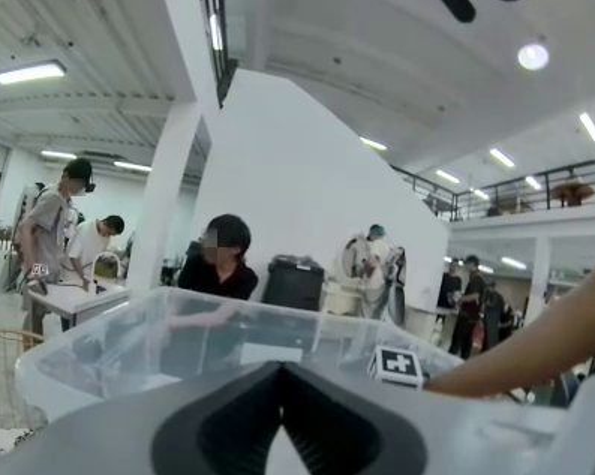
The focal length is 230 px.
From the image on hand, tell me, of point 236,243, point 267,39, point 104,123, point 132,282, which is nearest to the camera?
point 236,243

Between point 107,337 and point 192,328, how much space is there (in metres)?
0.27

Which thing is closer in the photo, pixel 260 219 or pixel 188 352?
pixel 188 352

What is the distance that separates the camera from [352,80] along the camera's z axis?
5320 millimetres

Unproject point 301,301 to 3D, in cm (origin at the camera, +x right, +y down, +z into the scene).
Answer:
(5.0, 63.8, 218.1)

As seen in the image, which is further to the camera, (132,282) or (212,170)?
(212,170)

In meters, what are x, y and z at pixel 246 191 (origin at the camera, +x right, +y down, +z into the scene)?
(-0.657, -0.613, 2.865)

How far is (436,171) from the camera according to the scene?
7612 mm

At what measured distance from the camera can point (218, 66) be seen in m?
2.67

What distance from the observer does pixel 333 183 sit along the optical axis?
10.505 ft

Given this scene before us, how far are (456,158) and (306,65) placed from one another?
5.69 metres

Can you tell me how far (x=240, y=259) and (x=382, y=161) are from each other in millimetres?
3154

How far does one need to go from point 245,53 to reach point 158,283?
5.50 m

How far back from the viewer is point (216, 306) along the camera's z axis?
50.4cm

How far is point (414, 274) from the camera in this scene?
3494mm

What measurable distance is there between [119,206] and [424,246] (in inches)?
244.27

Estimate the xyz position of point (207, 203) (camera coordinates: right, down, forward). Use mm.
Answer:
(-1141, -452, 2730)

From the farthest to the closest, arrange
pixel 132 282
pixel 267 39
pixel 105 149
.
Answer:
1. pixel 267 39
2. pixel 105 149
3. pixel 132 282

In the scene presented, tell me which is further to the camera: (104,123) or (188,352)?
(104,123)

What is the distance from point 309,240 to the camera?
3046 mm

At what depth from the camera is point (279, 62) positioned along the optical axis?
5100mm

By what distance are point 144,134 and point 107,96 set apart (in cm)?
107.0

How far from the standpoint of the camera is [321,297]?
264.5 centimetres
